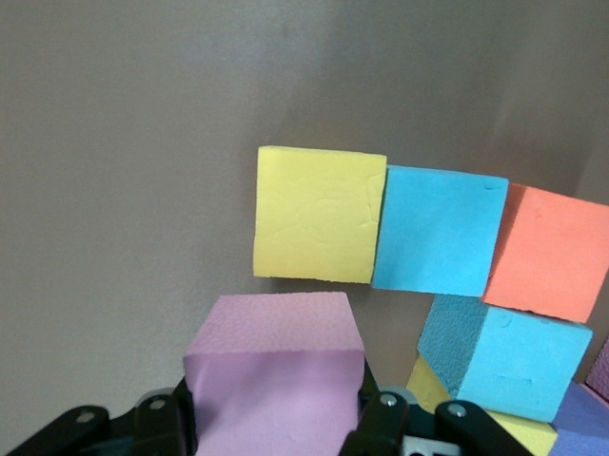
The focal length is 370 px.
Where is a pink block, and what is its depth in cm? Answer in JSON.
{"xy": [277, 371], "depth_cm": 11.5}
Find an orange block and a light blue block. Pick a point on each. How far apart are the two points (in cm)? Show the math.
Orange block: pixel (552, 251), depth ≈ 18.0 cm
Light blue block: pixel (438, 231), depth ≈ 17.5 cm
Gap across the image ≈ 6.0 cm
Depth gap = 18.0 − 17.5 = 0.5 cm
Straight-line distance = √(gap across the image² + depth gap²) = √(6.0² + 0.5²) = 6.0 cm
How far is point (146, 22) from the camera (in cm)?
20.6
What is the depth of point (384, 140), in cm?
22.6
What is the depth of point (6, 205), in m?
0.226
